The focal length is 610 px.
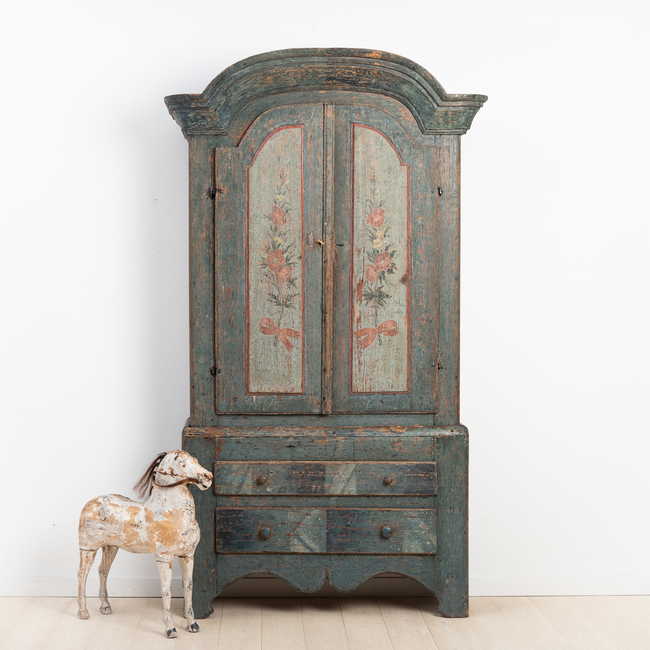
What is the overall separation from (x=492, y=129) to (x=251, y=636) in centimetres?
235

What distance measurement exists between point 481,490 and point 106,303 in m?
1.90

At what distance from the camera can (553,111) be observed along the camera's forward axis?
2.76 meters

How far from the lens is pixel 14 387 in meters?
2.77

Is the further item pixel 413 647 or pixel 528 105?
pixel 528 105

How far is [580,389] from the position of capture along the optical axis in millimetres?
2812

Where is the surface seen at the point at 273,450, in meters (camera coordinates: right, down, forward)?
(-0.20, 0.50, 2.42)

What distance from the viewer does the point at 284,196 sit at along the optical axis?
2387 mm

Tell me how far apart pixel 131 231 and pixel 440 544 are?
187cm

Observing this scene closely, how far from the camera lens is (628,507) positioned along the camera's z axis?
9.28 ft

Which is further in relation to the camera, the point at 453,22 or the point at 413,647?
the point at 453,22

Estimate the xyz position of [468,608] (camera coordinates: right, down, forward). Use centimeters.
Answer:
(59, 116, 251)

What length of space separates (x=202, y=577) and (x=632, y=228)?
7.84 ft

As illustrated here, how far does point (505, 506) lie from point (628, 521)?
0.57 metres

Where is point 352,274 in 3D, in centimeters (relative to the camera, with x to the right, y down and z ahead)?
(11, -20, 241)

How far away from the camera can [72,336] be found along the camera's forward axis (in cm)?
276

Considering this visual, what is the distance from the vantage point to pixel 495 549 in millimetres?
2814

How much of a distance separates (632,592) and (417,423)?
1.35 meters

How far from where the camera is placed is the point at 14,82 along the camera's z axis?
8.88 feet

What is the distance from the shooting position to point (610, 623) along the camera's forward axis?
2498mm
